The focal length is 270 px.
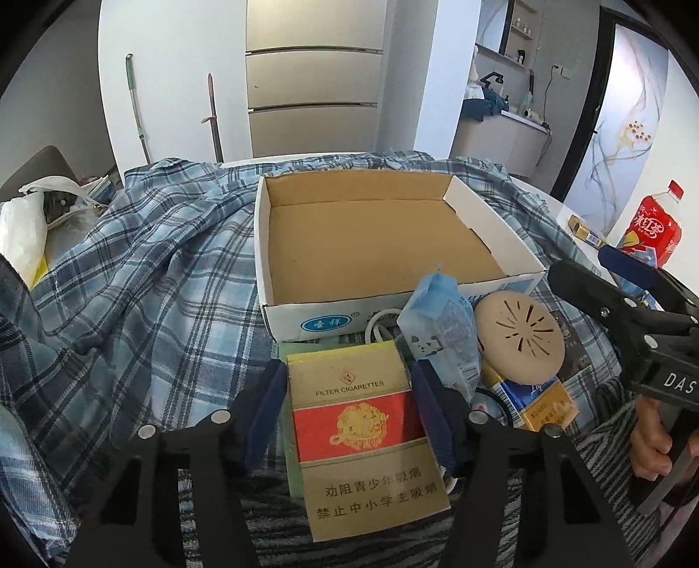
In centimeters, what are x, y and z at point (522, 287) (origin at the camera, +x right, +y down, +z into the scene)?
(15.6, -0.7, 20.5)

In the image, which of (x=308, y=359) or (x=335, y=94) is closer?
(x=308, y=359)

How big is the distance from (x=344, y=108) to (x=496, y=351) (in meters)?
1.085

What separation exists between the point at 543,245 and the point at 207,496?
0.400m

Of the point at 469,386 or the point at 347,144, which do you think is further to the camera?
the point at 347,144

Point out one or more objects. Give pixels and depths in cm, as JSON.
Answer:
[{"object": "red-gold cigarette pack", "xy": [363, 433], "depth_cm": 9.6}, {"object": "open carton", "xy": [376, 245], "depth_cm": 25.5}, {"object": "blue tissue pouch", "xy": [441, 332], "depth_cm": 12.8}]

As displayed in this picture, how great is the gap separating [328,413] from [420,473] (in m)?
0.045

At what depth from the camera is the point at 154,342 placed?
0.153m

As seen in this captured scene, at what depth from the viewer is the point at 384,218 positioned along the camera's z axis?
0.287 metres

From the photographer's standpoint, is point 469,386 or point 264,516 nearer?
point 264,516

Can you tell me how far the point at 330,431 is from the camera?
0.097 metres

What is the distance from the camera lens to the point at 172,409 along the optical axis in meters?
0.133

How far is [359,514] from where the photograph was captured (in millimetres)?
73

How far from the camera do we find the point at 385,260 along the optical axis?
24.3 centimetres

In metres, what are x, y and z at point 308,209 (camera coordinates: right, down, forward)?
(-0.045, -0.094, 0.286)

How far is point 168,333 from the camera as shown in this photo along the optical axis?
161mm

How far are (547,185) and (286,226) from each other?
83.13 inches

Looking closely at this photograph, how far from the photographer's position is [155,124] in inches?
38.55
